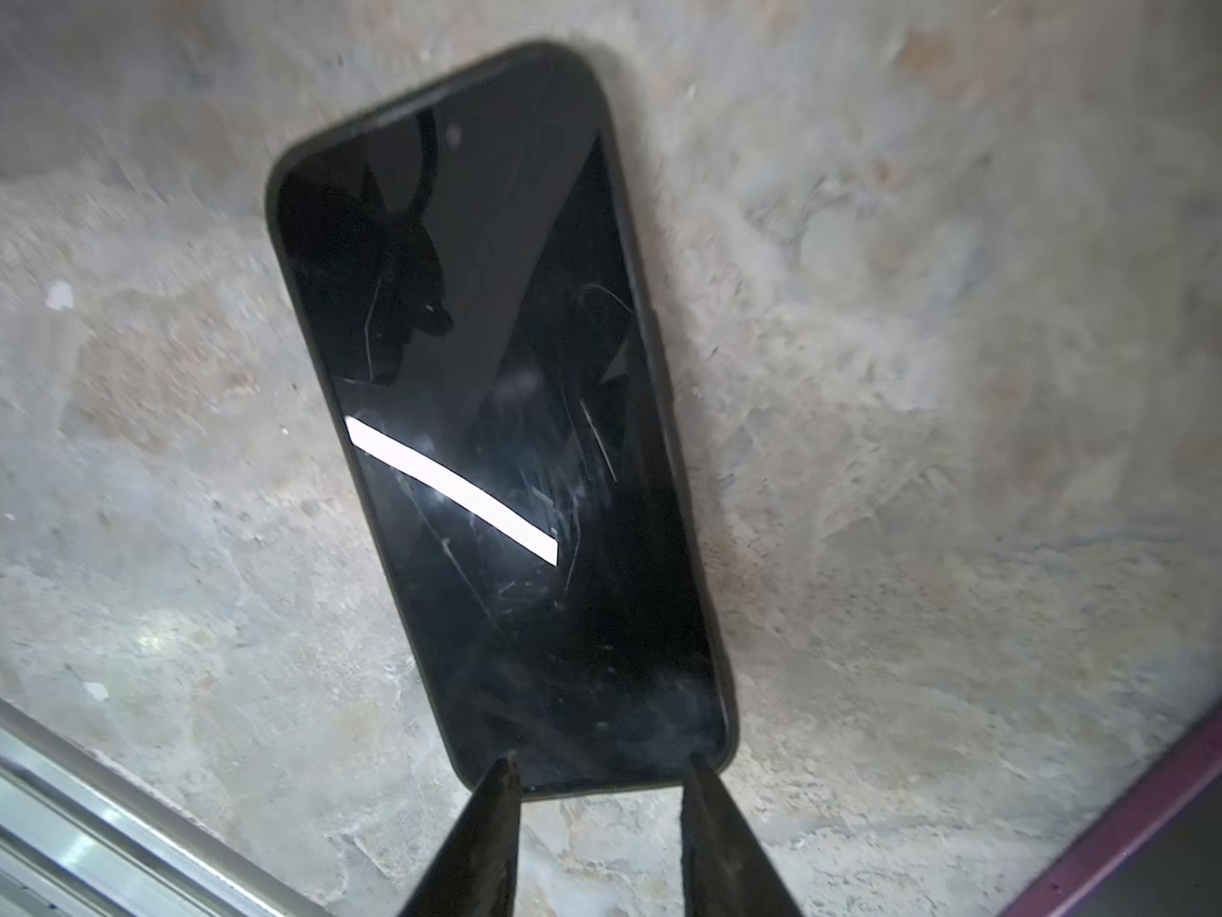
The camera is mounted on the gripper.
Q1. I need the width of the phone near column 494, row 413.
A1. roughly 3.0 in

